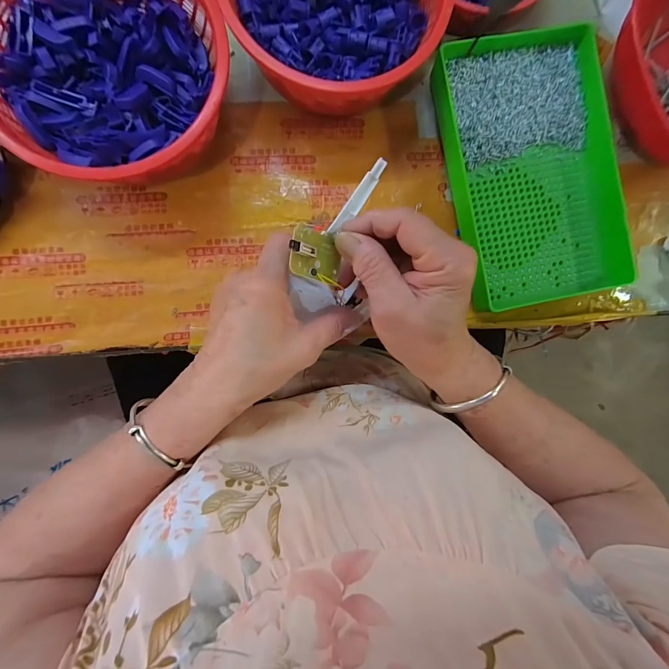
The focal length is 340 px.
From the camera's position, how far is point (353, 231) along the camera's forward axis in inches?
8.47

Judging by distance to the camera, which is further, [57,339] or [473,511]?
[57,339]

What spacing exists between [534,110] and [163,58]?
1.095 ft

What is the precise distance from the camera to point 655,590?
0.17 m

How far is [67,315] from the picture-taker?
311mm

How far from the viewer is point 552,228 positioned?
0.34m

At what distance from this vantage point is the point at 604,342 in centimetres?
107.8

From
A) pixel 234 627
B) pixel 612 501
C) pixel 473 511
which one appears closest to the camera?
pixel 234 627

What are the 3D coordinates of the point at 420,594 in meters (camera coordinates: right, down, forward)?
(0.041, 0.122, 0.159)

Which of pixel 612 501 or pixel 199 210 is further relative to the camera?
pixel 199 210

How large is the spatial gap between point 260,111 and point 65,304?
0.26 metres

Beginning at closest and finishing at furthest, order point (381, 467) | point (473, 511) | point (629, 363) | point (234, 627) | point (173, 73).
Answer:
1. point (234, 627)
2. point (473, 511)
3. point (381, 467)
4. point (173, 73)
5. point (629, 363)

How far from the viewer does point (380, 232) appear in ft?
0.69

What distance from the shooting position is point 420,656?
143 mm

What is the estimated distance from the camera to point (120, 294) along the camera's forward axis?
1.035ft

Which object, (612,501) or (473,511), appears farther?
(612,501)

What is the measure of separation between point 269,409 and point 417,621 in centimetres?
17.3

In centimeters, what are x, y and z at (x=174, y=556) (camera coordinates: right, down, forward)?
(-8.1, 11.2, 17.0)

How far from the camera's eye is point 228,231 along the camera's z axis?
12.70 inches

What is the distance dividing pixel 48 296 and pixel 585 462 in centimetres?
48.5

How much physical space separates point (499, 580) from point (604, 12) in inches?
20.34

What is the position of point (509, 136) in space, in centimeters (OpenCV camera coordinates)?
(16.6, -18.8, 32.1)

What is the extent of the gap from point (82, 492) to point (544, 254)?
43.3 centimetres
